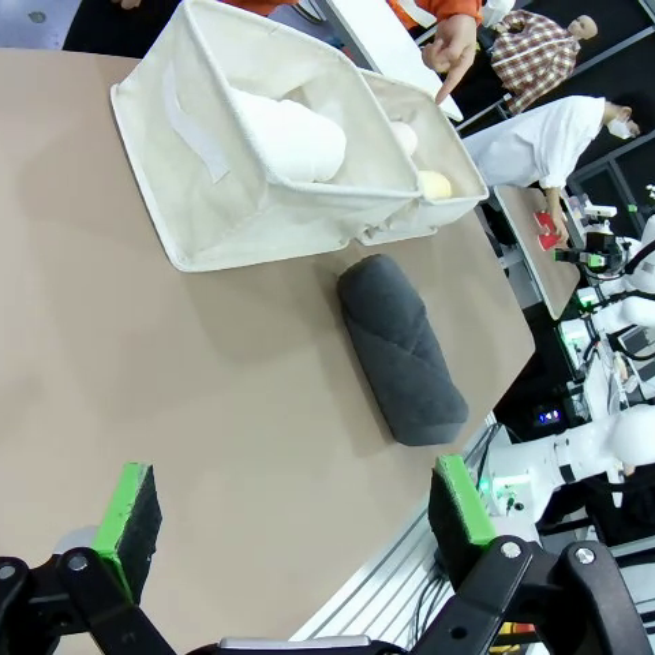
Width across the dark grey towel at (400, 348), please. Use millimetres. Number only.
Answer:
90
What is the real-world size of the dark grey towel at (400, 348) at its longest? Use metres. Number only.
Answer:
0.215
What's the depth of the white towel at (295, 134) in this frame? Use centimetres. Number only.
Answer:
49.8
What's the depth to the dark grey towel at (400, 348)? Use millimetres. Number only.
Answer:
513
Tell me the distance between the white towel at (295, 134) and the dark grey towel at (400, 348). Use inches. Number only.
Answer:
10.0
